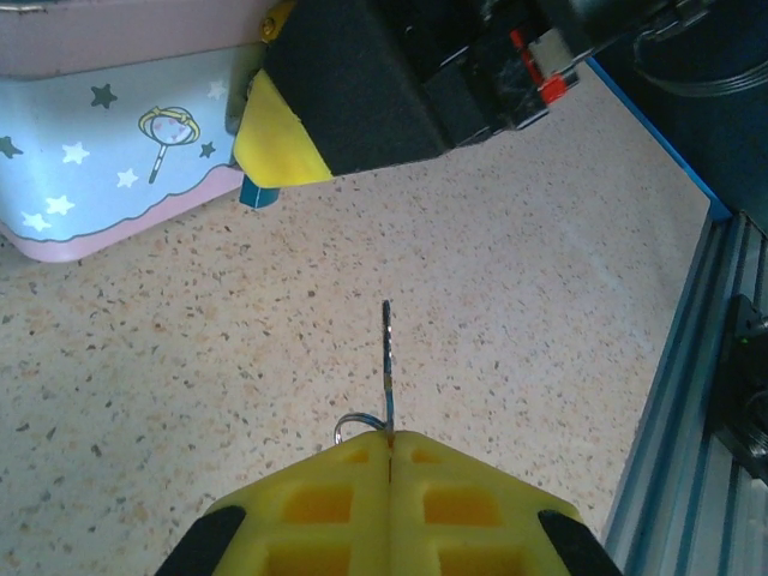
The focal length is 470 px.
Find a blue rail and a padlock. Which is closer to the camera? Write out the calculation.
Blue rail: at (672, 420), depth: about 32.0 cm
Padlock: at (257, 192), depth: about 16.1 cm
Depths: 16.1 < 32.0
Answer: padlock
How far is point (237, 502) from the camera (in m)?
0.065
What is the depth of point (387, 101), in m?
0.122
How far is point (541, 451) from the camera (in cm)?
24.5
